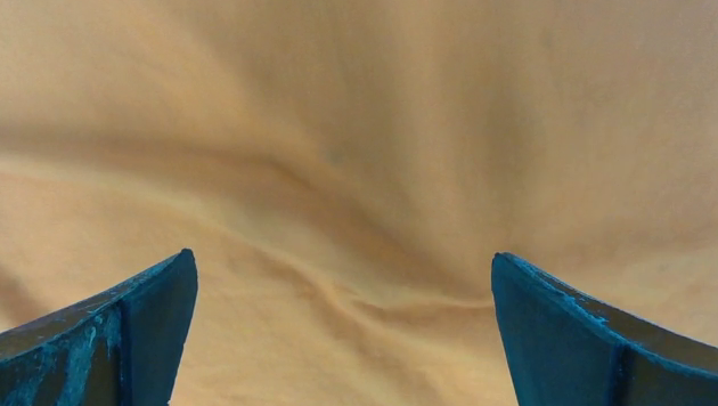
between the surface at x=468, y=240 and the surface at x=586, y=13 which is further from camera
The surface at x=468, y=240.
Give the depth of the surface at x=445, y=251 relative to the camera. (Unit: cm) A rough figure will do. Write numbers in words.
Eighteen centimetres.
Seen from the camera, which is farther off, the surface at x=161, y=306 or the surface at x=366, y=321?
The surface at x=366, y=321.
Who is nearer to the camera, the surface at x=571, y=373 or the surface at x=351, y=220?
The surface at x=571, y=373.
I need the actual distance from the surface at x=366, y=321 to the surface at x=161, y=306, not the on-screen one. (Unit: cm) A rough figure will do. Write numbers in words.
Nine centimetres.
Report the point-to-point distance between the surface at x=571, y=373 and the surface at x=351, y=220. (Unit: cm) A rough figure will do. Write numbers in words.
Ten centimetres.
For the log: distance between the surface at x=586, y=13 and the surface at x=445, y=251, in cm? A rough figure will do. Write numbers in words.
Nine centimetres.
